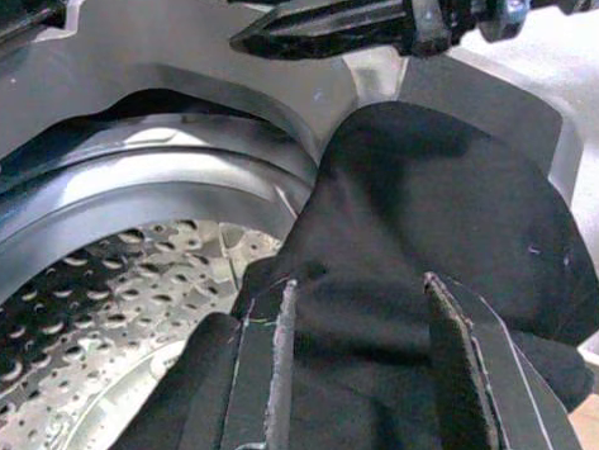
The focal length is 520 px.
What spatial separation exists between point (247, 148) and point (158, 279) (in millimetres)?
220

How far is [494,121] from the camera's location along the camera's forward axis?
31.2 centimetres

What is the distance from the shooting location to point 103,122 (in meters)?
0.460

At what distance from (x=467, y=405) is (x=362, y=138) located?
0.208 metres

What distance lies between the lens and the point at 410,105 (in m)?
0.284

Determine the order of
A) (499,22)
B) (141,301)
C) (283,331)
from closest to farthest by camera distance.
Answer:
(283,331) < (499,22) < (141,301)

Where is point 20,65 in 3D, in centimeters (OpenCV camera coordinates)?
(-19.7, -11.3, 36.4)

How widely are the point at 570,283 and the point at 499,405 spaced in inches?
7.84

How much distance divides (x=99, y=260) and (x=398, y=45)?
0.430 m

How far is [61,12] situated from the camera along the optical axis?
0.382 metres

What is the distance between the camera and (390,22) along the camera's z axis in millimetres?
217

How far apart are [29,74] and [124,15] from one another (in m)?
0.083

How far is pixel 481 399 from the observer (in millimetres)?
73

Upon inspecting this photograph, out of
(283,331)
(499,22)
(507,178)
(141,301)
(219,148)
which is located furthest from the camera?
(141,301)

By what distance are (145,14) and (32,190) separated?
0.579 feet

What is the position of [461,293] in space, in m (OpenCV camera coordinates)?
(0.030, 0.013, 0.095)

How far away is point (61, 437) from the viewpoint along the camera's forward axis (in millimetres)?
587

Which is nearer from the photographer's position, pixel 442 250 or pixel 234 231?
pixel 442 250

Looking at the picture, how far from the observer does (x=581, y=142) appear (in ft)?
1.013

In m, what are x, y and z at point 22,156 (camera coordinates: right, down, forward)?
(-0.233, -0.058, 0.432)

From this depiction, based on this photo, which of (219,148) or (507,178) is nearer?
(507,178)

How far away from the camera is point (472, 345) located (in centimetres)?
8.1
